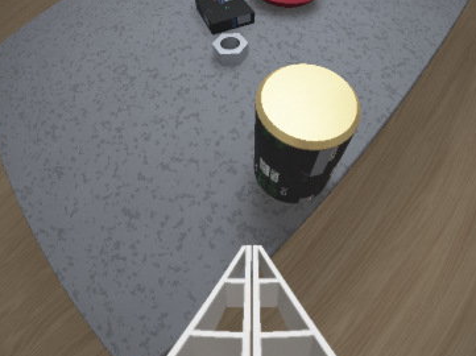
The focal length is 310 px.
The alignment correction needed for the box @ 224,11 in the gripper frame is 3.7 cm left and 15.1 cm up.
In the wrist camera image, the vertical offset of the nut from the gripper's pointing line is 10.4 cm up.
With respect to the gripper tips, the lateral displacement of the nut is 2.8 cm left.
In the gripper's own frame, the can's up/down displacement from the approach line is 3.8 cm up.
